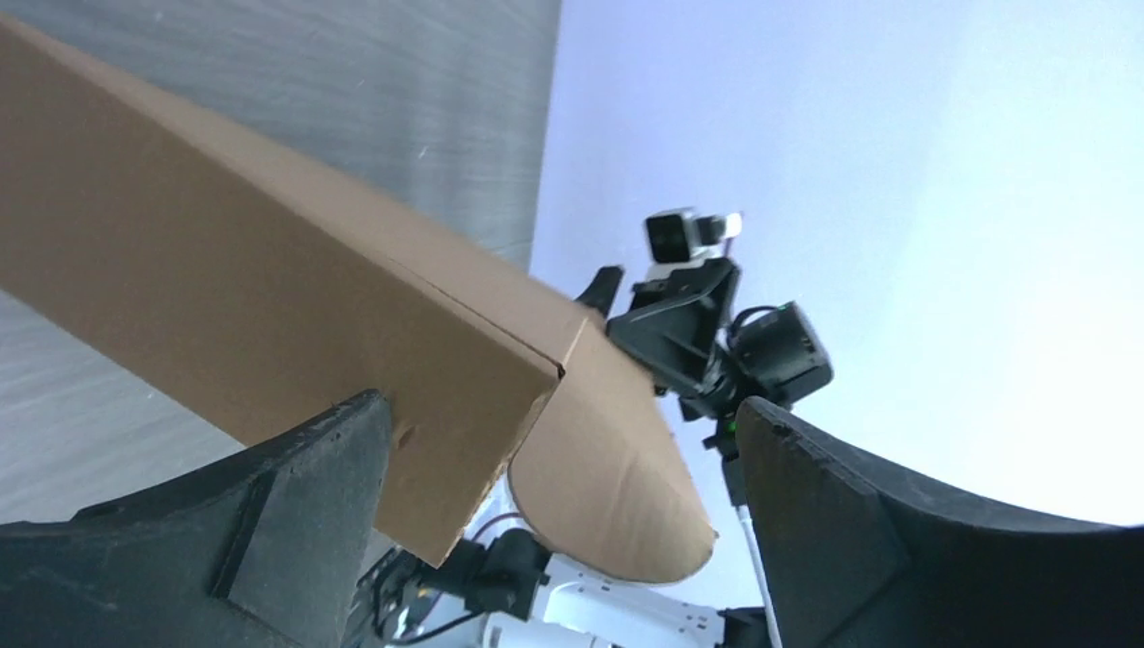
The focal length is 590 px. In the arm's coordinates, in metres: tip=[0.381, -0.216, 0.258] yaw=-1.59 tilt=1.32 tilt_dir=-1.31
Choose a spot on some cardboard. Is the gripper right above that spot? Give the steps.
Cardboard: pixel (244, 276)
Going straight down, the gripper lands: left of the image
Error right in the image ≈ -0.011 m (measured parallel to the ground, though from here the point appears right of the landing spot)
Error up in the image ≈ 0.030 m
Image right, in the arm's axes = (cos(yaw), sin(yaw)) = (cos(-1.59), sin(-1.59)) = (-0.019, -1.000)
Image up, in the arm's axes = (-sin(yaw), cos(yaw)) = (1.000, -0.019)
Move = error right × image right + error up × image up = -0.011 × (-0.019, -1.000) + 0.030 × (1.000, -0.019) = (0.030, 0.010) m
Target = tip + move = (0.381, -0.216) + (0.030, 0.010) = (0.411, -0.206) m
Length of the move = √(0.030² + 0.010²) = 0.032 m
Lined up (within 0.02 m)? 0.032 ≥ 0.02, so no
